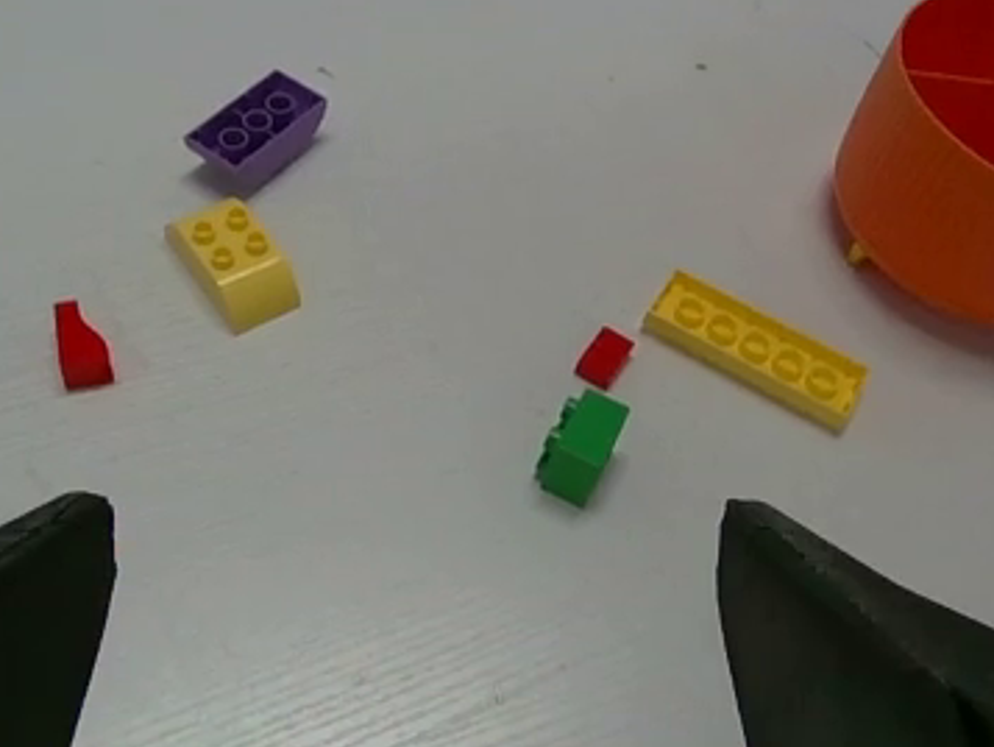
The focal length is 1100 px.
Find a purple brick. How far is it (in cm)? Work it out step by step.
Position in the image: (263, 132)
Endpoints: (239, 99), (288, 163)
Apparent size = √((288 - 239)² + (163 - 99)²) = 81 px
Real size ≈ 3.8 cm
Distance from the camera = focal length × real size / apparent size = 1100 × 3.8 / 81 = 51.6 cm
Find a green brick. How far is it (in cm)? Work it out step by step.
Position in the image: (577, 447)
Endpoints: (556, 495), (604, 397)
Apparent size = √((604 - 556)² + (495 - 397)²) = 109 px
Real size ≈ 4.2 cm
Distance from the camera = focal length × real size / apparent size = 1100 × 4.2 / 109 = 42.4 cm
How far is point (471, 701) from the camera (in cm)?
38.2
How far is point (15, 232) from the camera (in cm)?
47.3
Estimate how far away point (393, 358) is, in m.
0.461
